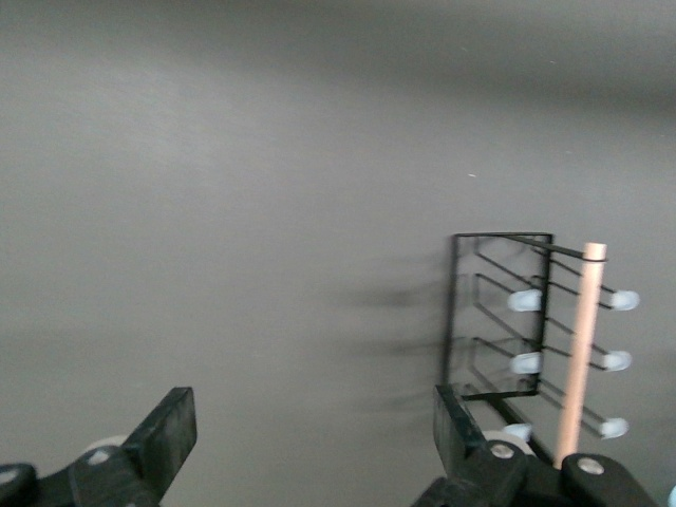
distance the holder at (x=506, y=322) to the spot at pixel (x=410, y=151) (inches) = 10.3
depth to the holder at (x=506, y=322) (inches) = 21.7
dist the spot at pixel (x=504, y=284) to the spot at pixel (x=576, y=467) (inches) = 18.6
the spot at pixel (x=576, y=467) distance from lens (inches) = 3.8
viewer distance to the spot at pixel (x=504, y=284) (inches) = 21.3
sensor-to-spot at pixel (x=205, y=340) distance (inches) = 20.2
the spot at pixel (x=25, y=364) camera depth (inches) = 19.6
